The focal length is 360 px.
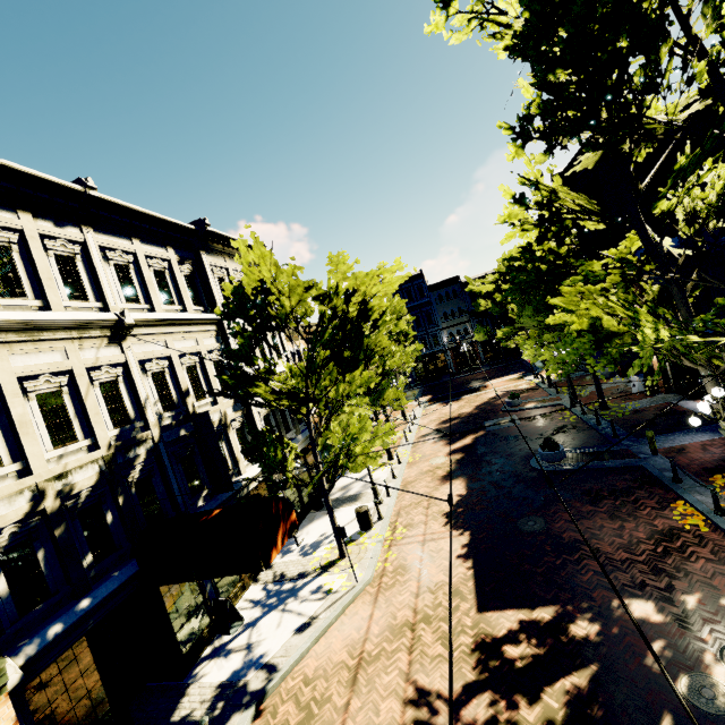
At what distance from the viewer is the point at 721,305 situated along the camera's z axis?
7797 mm

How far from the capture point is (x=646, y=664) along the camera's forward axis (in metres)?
6.99

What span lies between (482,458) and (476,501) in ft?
14.4

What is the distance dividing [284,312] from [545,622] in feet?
36.0

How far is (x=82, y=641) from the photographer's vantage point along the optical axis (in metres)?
8.06

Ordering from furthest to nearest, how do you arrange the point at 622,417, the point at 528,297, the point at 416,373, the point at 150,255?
the point at 416,373 > the point at 528,297 > the point at 622,417 > the point at 150,255

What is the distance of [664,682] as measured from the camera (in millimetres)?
6609

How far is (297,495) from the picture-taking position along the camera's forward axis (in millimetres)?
17828

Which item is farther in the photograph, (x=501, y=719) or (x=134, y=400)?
(x=134, y=400)

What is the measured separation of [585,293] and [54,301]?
51.1 ft

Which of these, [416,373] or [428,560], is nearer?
[428,560]

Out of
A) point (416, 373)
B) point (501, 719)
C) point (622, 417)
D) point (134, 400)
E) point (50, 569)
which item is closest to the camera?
point (501, 719)

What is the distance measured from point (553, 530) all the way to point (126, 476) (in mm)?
12965

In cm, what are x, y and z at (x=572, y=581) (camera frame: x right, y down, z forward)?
(547, 570, 943)

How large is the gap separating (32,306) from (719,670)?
16.5 meters

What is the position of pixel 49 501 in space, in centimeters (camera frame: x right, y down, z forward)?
(-705, 313, 816)

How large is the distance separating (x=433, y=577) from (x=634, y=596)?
5.11 m

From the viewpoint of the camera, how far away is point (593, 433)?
1773 centimetres

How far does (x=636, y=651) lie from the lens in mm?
7270

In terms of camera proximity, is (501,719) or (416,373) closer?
(501,719)

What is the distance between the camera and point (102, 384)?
10320 millimetres

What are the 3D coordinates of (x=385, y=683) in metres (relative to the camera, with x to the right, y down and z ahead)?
(0.53, 7.29, 8.23)

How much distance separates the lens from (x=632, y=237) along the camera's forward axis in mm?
12797
